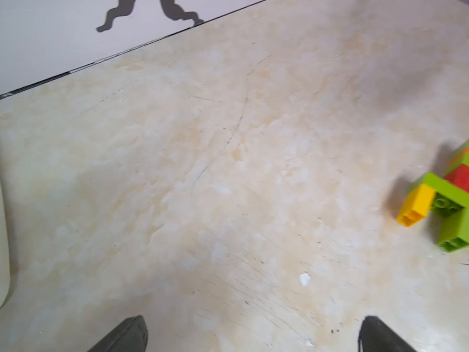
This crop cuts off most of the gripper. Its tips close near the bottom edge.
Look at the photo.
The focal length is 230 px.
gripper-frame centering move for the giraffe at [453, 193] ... right by 226 mm / down by 22 mm
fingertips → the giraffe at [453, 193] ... 282 mm
